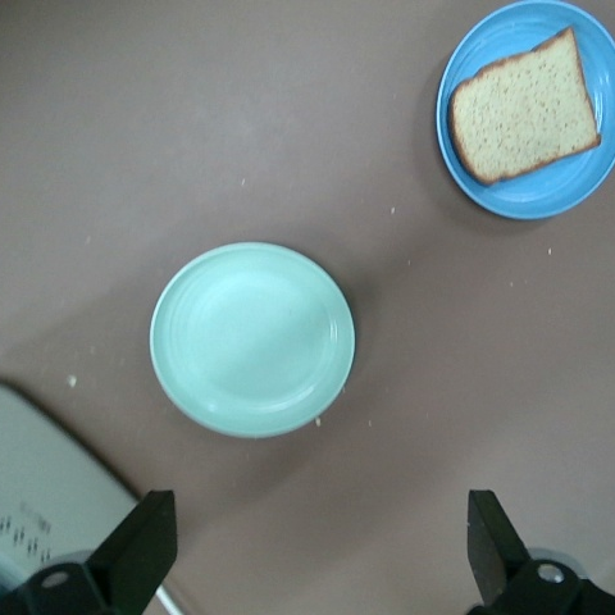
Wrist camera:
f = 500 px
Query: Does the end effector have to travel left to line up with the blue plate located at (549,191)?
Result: no
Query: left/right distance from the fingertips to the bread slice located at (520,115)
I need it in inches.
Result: right 6.6 inches
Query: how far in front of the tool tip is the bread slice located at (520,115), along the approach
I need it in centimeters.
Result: 33.1 centimeters
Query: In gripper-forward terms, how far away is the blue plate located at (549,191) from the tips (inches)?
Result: 14.2 inches
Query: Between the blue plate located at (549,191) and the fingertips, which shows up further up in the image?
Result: the blue plate located at (549,191)
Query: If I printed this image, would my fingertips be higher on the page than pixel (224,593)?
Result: yes
